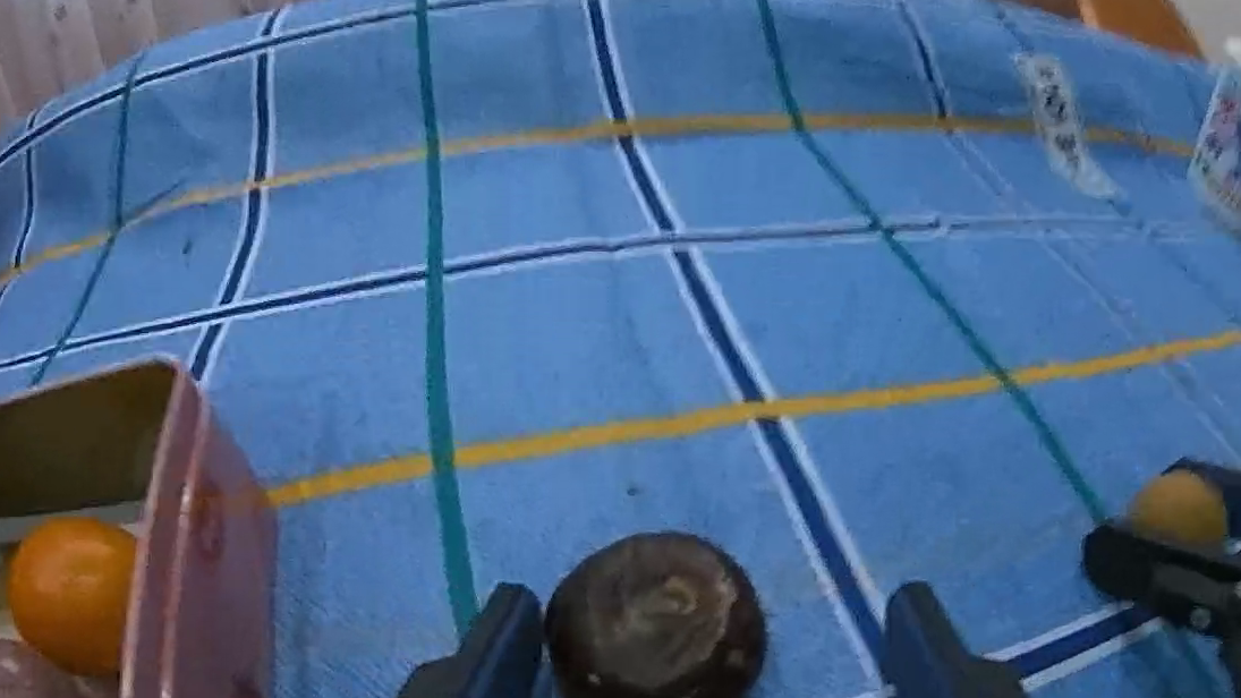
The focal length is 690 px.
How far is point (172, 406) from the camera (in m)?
0.101
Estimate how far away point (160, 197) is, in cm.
22.0
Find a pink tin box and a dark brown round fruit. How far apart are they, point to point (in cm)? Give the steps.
Pink tin box: at (190, 509), depth: about 9.8 cm
Dark brown round fruit: at (657, 639), depth: about 11.0 cm
Offset across the image: about 8.7 cm
Depth offset = 11.0 - 9.8 = 1.2 cm
Distance = sqrt(offset across the image^2 + depth offset^2) = sqrt(8.7^2 + 1.2^2) = 8.8 cm
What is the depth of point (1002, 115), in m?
0.306
